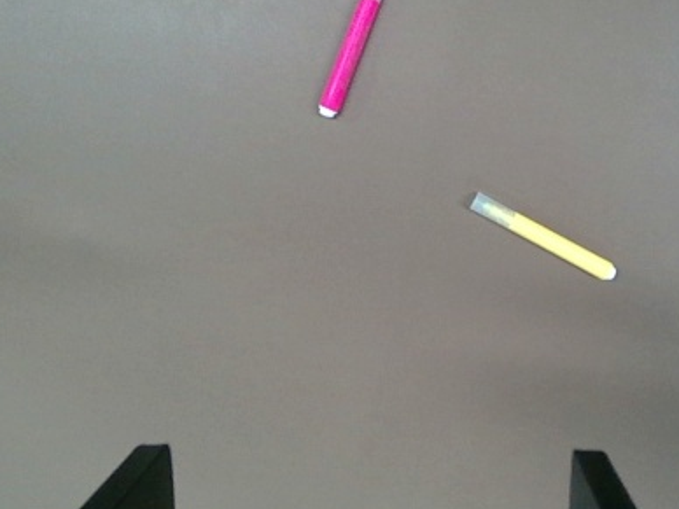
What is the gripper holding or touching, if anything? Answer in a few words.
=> Nothing, it is empty
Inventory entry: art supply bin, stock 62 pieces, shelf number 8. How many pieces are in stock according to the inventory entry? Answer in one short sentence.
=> There are 62 pieces in stock.
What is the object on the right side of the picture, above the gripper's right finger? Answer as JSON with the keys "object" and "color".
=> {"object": "marker", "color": "yellow"}
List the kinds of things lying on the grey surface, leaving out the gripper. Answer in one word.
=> Markers
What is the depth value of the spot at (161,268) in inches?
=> I'd say 23.6 inches.
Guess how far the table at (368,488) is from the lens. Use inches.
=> Approximately 24.3 inches.
